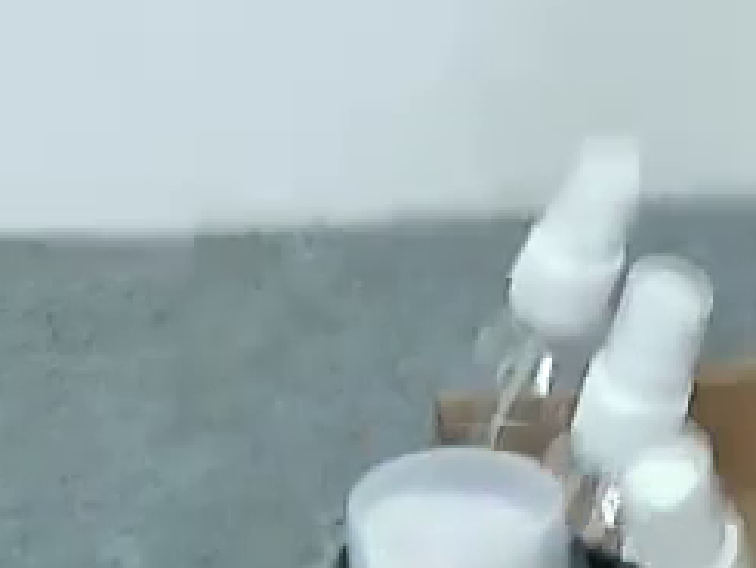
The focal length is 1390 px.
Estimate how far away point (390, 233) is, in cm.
53.8
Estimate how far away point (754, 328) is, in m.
0.495
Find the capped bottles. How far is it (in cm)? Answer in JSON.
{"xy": [640, 378], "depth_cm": 29.3}
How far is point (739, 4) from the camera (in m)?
0.493
